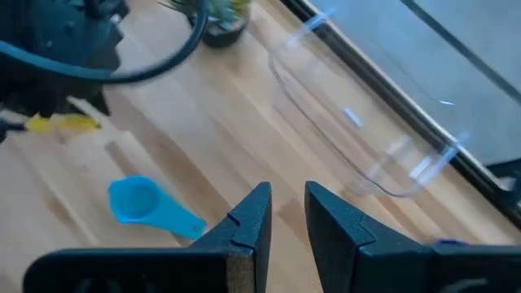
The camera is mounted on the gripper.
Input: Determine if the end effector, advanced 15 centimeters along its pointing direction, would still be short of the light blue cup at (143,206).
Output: yes
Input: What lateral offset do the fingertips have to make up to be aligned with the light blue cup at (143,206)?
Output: 18.0 centimeters left
